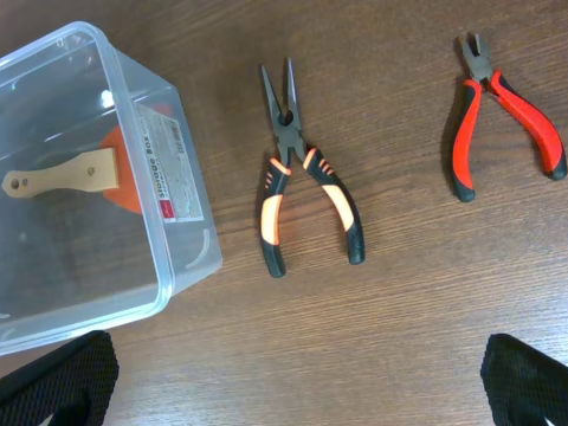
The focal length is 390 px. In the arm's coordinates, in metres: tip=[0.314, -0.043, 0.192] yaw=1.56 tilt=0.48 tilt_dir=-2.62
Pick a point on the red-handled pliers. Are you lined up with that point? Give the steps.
Red-handled pliers: pixel (518, 107)
Spot straight below the gripper: (366, 254)
Error right in the image ≈ 0.099 m
Error up in the image ≈ 0.101 m
Image right, in the arm's axes = (cos(yaw), sin(yaw)) = (cos(1.56), sin(1.56)) = (0.011, 1.000)
Image up, in the arm's axes = (-sin(yaw), cos(yaw)) = (-1.000, 0.011)
Move = error right × image right + error up × image up = 0.099 × (0.011, 1.000) + 0.101 × (-1.000, 0.011) = (-0.100, 0.100) m
Target = tip + move = (0.314, -0.043) + (-0.100, 0.100) = (0.214, 0.057) m
Length of the move = √((-0.100)² + 0.100²) = 0.141 m
Lined up (within 0.02 m)? 0.141 ≥ 0.02, so no
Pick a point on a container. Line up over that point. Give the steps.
Container: pixel (53, 266)
Spot straight below the gripper: (366, 254)
Error right in the image ≈ -0.298 m
Error up in the image ≈ -0.026 m
Image right, in the arm's axes = (cos(yaw), sin(yaw)) = (cos(1.56), sin(1.56)) = (0.011, 1.000)
Image up, in the arm's axes = (-sin(yaw), cos(yaw)) = (-1.000, 0.011)
Move = error right × image right + error up × image up = -0.298 × (0.011, 1.000) + (-0.026) × (-1.000, 0.011) = (0.023, -0.298) m
Target = tip + move = (0.314, -0.043) + (0.023, -0.298) = (0.337, -0.341) m
Length of the move = √(0.023² + (-0.298)²) = 0.299 m
Lined up before moving (within 0.02 m)? 0.299 ≥ 0.02, so no
